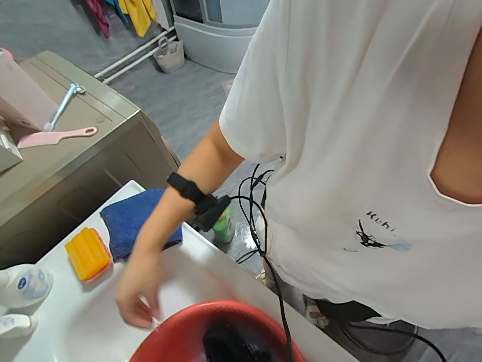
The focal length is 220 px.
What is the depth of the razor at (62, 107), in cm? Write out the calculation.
Edges: (81, 86), (44, 129)
Actual size parallel to the image plane ≈ 17.7 cm
Size in pixels = √((81 - 44)² + (129 - 86)²) = 57 px
Distance from the camera = focal length · actual size / size in pixels = 220 · 17.7 / 57 = 68.3 cm
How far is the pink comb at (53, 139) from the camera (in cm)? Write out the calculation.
Edges: (18, 141), (97, 133)
Actual size parallel to the image plane ≈ 22.4 cm
Size in pixels = √((97 - 18)² + (141 - 133)²) = 79 px
Distance from the camera = focal length · actual size / size in pixels = 220 · 22.4 / 79 = 62.4 cm
